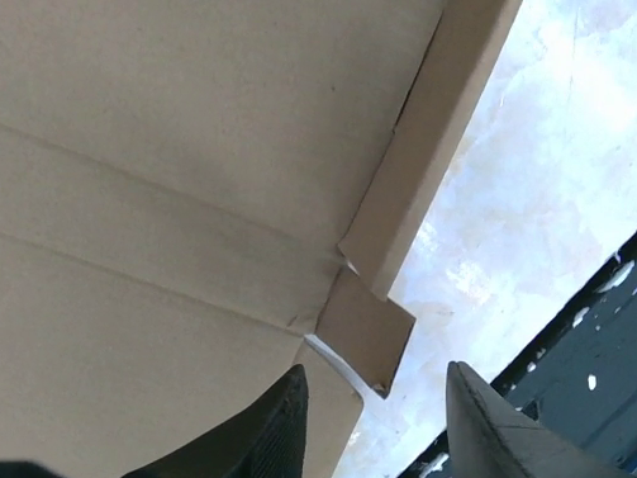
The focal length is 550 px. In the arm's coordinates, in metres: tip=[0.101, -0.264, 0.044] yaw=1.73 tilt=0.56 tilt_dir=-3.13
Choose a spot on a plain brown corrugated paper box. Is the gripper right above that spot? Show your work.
Plain brown corrugated paper box: pixel (108, 155)
Where the gripper would land: (378, 369)
Offset right in the picture ~ -0.075 m
Offset up in the picture ~ 0.056 m
Picture right, in the arm's axes = (cos(yaw), sin(yaw)) = (cos(1.73), sin(1.73)) = (-0.159, 0.987)
Picture up, in the arm's axes = (-sin(yaw), cos(yaw)) = (-0.987, -0.159)
Move = offset right * picture right + offset up * picture up = -0.075 * (-0.159, 0.987) + 0.056 * (-0.987, -0.159) = (-0.043, -0.083) m
Target = tip + move = (0.101, -0.264) + (-0.043, -0.083) = (0.058, -0.347) m
Distance to move = sqrt((-0.043)**2 + (-0.083)**2) = 0.093 m
Lined up (within 0.02 m)? 0.093 >= 0.02, so no
